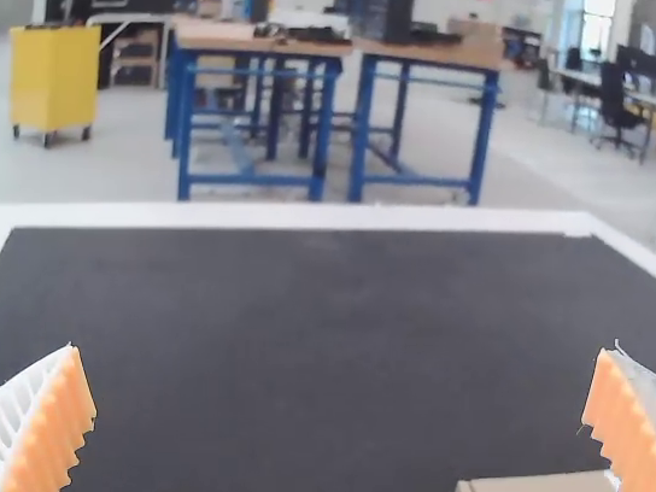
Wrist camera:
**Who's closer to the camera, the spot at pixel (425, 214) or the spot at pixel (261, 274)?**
The spot at pixel (261, 274).

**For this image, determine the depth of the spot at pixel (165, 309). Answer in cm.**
71.1cm.

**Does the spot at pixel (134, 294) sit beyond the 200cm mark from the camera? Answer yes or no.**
No.

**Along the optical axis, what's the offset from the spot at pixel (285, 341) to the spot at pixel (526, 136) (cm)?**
604.9cm.

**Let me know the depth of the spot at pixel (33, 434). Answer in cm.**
9.8cm.

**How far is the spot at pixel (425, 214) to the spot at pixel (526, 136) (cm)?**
600.0cm.

